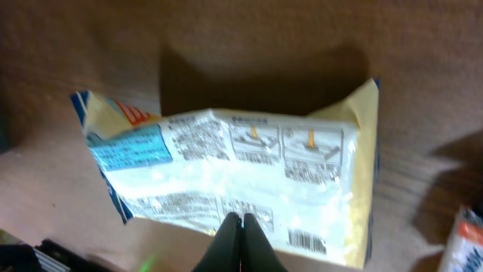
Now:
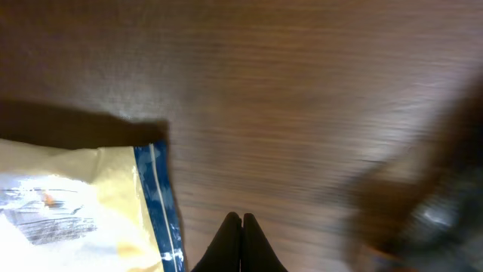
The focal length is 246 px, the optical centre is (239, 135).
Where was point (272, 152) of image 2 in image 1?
[406, 106]
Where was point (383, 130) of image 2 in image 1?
out of view
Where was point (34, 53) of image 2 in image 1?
[260, 17]
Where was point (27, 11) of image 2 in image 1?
out of view
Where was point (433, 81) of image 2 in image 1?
out of view
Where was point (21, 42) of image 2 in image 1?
[255, 10]
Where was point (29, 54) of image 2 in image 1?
[256, 18]
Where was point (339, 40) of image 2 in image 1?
out of view
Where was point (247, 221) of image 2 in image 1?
on the gripper
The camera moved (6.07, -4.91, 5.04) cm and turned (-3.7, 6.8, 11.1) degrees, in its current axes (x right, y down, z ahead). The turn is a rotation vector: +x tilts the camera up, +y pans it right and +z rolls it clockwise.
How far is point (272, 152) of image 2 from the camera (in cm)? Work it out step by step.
Same point in image 1: (406, 106)
Lens distortion: small
Corrected for the turn = (406, 106) rotated by (3.7, -6.8, -11.1) degrees = (359, 65)
Disparity in x = 359 − 272 = 87 px
Pixels from centre = 359 − 239 = 120 px
Depth = (focal length × move right − pixels from centre × move ahead) ÷ disparity = (246 × 6.07 − 120 × 5.04) ÷ 87 = (1493.22 − 604.8) ÷ 87 = 888.42 ÷ 87 = 10.2 cm
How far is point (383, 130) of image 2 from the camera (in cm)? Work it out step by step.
Same point in image 1: out of view, so can't triangulate
Depth by eye ≈ 8.5 cm
